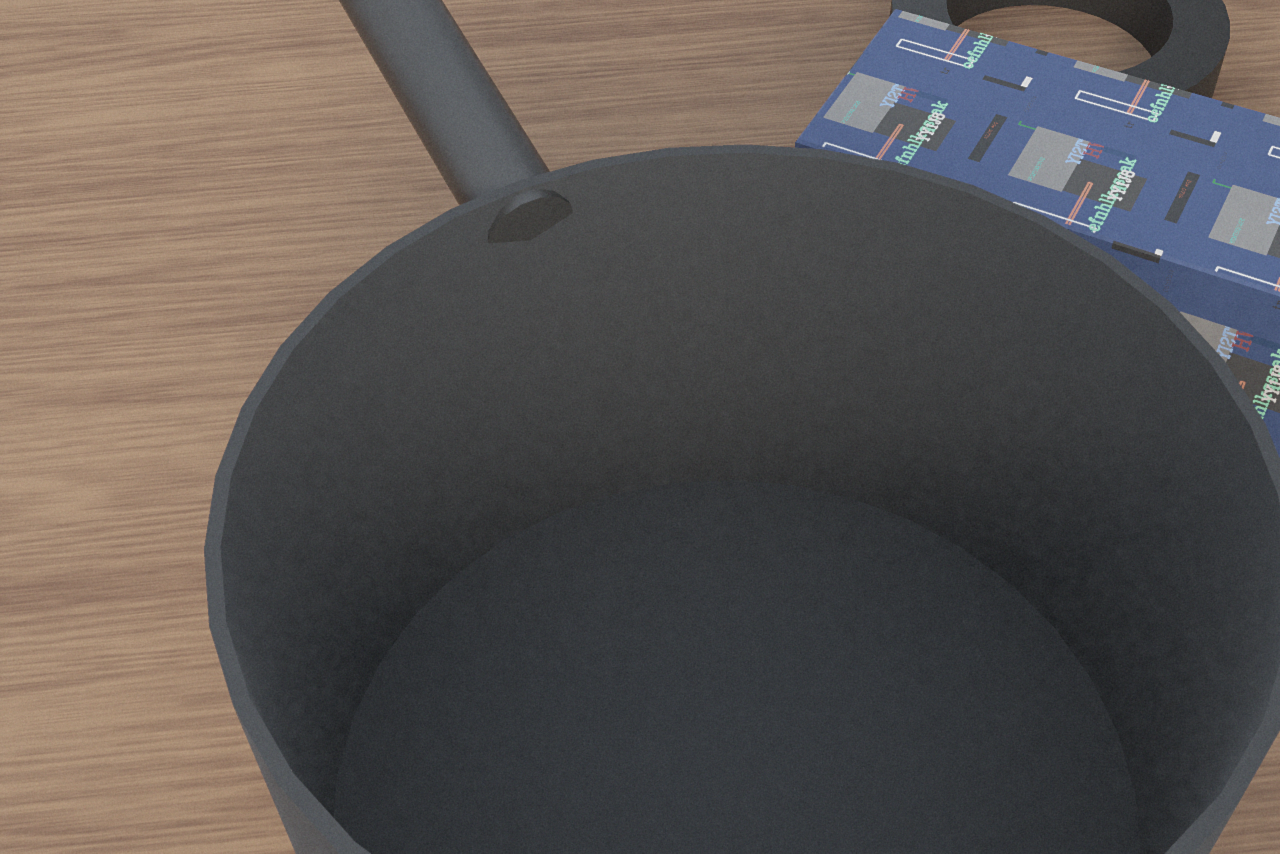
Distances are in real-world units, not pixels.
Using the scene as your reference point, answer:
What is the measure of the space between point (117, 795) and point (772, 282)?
0.654 feet

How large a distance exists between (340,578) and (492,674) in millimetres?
53

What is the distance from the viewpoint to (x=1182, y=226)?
421 millimetres

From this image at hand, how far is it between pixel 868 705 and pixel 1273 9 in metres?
0.34

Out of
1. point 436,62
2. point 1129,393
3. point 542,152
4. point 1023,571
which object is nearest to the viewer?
point 1129,393

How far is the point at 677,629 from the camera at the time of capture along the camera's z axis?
0.42 m

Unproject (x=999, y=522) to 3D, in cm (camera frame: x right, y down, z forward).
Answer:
(9.1, 2.4, 41.8)

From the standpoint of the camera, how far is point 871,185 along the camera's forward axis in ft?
1.22

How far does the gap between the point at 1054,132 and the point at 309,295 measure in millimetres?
226

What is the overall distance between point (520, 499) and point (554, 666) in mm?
47

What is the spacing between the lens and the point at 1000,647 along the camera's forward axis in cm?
41.4

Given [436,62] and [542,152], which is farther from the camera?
[542,152]

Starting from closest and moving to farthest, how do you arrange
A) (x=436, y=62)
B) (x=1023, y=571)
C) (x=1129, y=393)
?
1. (x=1129, y=393)
2. (x=436, y=62)
3. (x=1023, y=571)

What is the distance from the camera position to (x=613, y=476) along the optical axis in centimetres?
44.4

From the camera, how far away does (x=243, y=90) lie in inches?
22.80

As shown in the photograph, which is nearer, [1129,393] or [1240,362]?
[1129,393]

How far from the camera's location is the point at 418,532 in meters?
0.41

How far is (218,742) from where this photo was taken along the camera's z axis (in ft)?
1.33

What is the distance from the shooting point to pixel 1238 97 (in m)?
0.57

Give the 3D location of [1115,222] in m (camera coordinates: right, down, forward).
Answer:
(0.122, -0.052, 0.422)

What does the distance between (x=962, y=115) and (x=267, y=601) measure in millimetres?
236

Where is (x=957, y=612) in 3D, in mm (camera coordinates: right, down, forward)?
(81, 47, 422)
